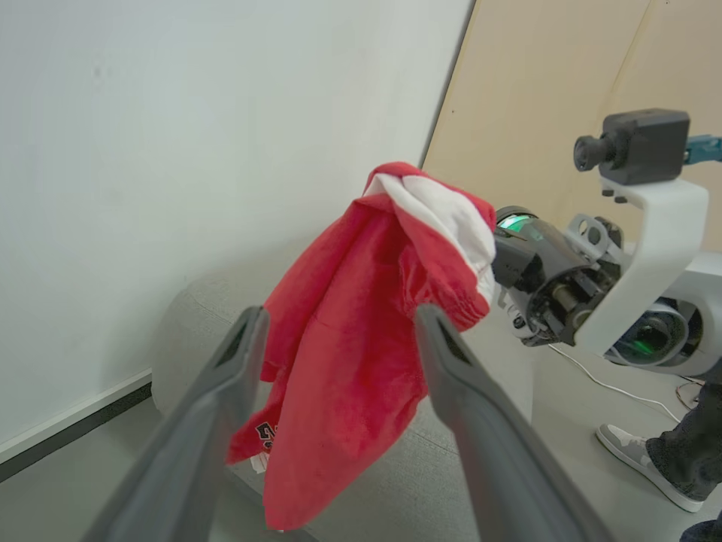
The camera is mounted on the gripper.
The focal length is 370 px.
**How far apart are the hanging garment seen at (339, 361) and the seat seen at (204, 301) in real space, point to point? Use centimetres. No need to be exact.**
~44 cm

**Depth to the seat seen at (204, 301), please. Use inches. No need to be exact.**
It's about 22 in away.

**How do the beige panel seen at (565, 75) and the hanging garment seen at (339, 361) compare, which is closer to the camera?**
the hanging garment

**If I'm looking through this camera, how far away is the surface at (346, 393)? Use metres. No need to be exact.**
Close to 0.18 m.

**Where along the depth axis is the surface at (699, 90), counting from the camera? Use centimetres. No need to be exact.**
128 cm or so.

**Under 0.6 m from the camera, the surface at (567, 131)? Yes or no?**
no

